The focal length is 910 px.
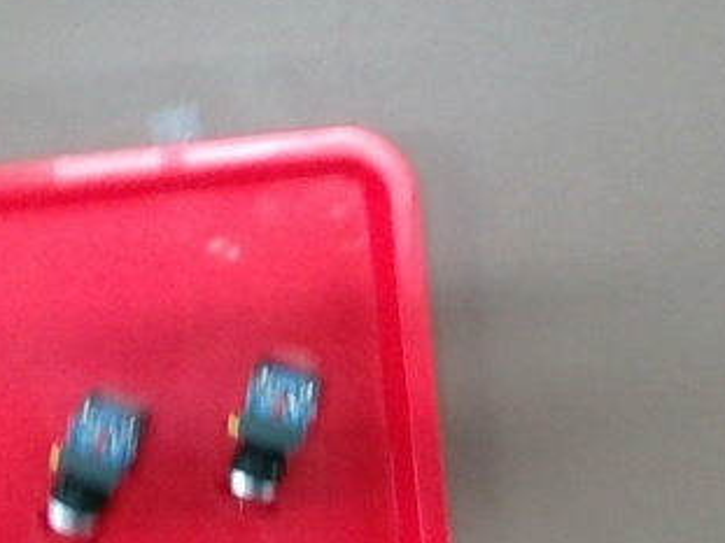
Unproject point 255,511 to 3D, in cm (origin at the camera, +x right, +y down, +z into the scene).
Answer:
(-5.9, 13.1, 48.4)

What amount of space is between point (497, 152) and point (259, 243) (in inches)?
5.15

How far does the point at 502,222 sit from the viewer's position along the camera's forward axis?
479mm

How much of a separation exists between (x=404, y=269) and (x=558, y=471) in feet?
0.484

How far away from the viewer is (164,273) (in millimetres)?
466

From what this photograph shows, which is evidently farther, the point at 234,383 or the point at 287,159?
the point at 234,383

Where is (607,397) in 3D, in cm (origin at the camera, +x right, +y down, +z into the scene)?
(13.1, 6.9, 49.4)

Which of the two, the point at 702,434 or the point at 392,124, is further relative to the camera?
the point at 702,434

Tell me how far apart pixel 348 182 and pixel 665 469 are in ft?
0.769

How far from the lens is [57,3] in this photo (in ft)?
1.472

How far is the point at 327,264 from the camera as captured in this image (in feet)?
1.549

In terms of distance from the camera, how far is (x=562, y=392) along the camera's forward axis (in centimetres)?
49.2

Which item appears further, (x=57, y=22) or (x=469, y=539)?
(x=469, y=539)

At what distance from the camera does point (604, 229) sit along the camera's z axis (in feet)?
1.588

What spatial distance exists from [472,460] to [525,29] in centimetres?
22.7

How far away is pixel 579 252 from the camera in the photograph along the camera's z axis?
0.484 m

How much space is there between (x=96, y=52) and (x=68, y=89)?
0.023 meters

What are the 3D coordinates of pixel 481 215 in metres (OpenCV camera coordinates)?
(0.061, -0.028, 0.478)

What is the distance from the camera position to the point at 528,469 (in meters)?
0.495

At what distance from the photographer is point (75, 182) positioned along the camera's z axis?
0.434 meters

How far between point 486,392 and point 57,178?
0.812 feet
